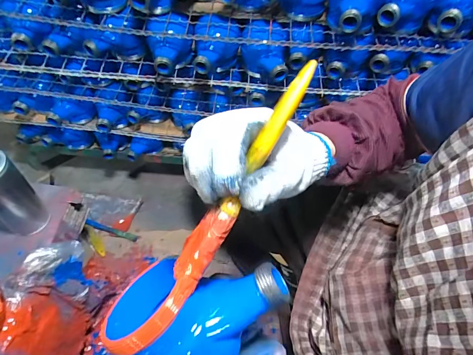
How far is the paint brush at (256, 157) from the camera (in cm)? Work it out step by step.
Edge pixels: (316, 59), (177, 286)
True span across the view ~ 17.9 cm
Span in pixels = sqrt((316 - 177)**2 + (286 - 59)**2) = 266 px
Focal length ~ 320 px
Depth = focal length * true span / span in pixels = 320 * 17.9 / 266 = 21.5 cm
